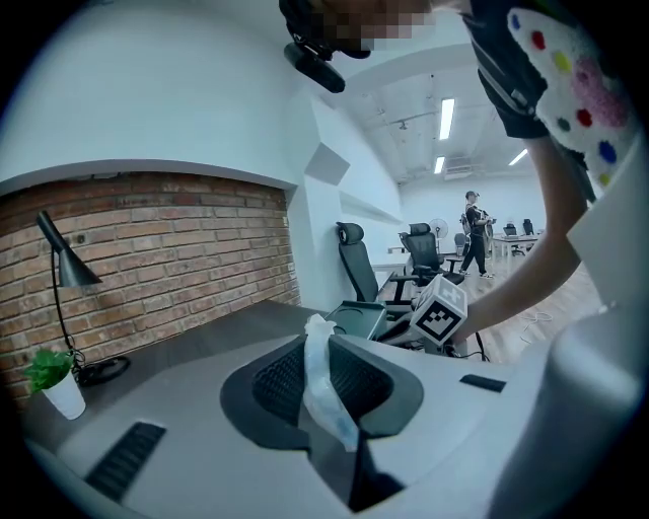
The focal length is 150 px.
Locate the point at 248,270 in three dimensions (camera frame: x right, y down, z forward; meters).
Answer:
(-0.406, 0.056, 0.782)

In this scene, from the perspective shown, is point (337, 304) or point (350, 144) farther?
point (350, 144)

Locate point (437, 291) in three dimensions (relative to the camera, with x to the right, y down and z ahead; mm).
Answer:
(171, 48, 199)

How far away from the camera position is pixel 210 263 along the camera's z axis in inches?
24.36

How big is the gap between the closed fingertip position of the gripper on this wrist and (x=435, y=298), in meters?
0.176

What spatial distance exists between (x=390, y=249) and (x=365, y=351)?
3.938 m

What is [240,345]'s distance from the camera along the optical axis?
0.435m

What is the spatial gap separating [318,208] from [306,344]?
38.39 inches

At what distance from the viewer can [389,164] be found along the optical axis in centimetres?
386.1

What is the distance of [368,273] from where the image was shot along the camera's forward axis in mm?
1191

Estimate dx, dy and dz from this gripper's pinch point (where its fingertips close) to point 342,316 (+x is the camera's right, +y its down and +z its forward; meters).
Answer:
(0.044, 0.108, 0.308)

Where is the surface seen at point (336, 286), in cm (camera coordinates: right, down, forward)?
(8.8, 19.2, 109.7)

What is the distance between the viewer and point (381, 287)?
282.6 cm

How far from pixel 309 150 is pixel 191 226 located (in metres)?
0.772

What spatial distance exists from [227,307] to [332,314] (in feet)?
1.834

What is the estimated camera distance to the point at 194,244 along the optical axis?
56.0 centimetres

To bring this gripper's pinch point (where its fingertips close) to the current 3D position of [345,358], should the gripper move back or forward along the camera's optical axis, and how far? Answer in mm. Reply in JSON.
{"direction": "back", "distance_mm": 28}

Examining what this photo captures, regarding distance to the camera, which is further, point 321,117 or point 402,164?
point 402,164

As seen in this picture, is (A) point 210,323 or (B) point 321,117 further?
(B) point 321,117

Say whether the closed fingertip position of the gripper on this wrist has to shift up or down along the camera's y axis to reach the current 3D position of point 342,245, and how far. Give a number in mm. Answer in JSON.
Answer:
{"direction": "up", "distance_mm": 142}

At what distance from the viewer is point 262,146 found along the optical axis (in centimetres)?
70.1

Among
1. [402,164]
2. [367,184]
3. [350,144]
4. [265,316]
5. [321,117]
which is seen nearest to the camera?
[265,316]

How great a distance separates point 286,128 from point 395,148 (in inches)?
142.47

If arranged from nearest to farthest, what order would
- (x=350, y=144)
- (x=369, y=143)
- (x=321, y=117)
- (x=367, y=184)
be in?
1. (x=321, y=117)
2. (x=350, y=144)
3. (x=367, y=184)
4. (x=369, y=143)

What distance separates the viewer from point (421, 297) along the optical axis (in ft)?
0.827

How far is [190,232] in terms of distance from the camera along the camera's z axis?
54.4 cm

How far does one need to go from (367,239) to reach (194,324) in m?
2.255
